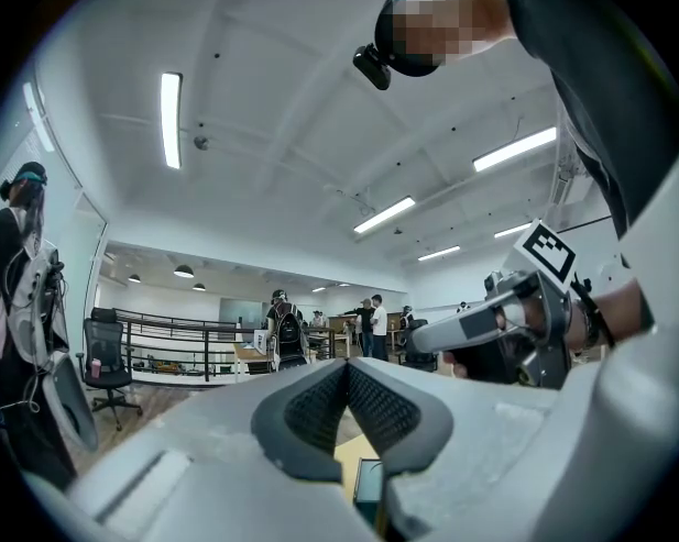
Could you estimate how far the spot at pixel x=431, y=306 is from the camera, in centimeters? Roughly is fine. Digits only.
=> 493
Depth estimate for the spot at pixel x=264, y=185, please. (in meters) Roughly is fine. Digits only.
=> 2.97
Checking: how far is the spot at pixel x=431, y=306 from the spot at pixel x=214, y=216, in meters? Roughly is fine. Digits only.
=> 6.13
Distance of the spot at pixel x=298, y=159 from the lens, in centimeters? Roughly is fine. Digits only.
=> 246
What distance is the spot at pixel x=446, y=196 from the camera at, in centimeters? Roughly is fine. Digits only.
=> 267
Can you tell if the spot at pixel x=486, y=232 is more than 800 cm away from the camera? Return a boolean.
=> False
